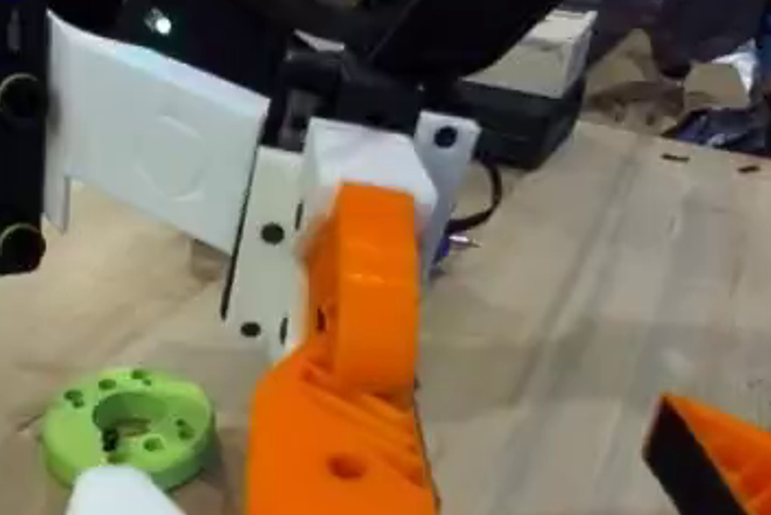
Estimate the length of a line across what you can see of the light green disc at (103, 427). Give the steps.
True span ≈ 8.8 cm
Opposite edges: (40, 426), (215, 430)
Span in the image = √((215 - 40)² + (430 - 426)²) = 175 px
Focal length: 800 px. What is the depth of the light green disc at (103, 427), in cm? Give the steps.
Distance = focal length × true span / span in the image = 800 × 8.8 / 175 = 40.2 cm
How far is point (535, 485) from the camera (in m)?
0.42
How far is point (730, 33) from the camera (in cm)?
165.0
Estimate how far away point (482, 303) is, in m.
0.56
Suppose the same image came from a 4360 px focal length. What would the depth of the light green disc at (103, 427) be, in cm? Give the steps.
Distance = focal length × true span / span in the image = 4360 × 8.8 / 175 = 219.2 cm
